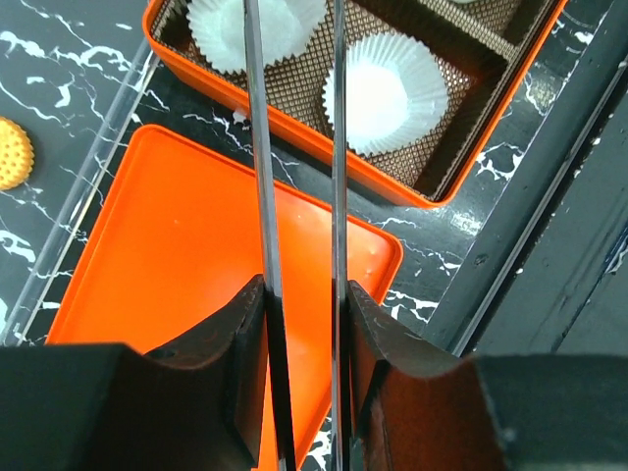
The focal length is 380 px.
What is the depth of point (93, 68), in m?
0.25
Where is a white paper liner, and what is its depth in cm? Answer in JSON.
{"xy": [397, 100], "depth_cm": 25.9}
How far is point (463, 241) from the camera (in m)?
0.29
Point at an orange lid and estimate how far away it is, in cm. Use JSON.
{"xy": [173, 247], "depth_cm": 26.9}
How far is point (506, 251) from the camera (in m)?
0.30
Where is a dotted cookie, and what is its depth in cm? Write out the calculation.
Location: (16, 147)
Endpoints: (16, 125), (16, 185)
Span in the image = 185 − 125 = 60 px
Real span ≈ 3.9 cm
Depth = focal length × real span ÷ span in the image = 380 × 3.9 ÷ 60 = 24.7 cm
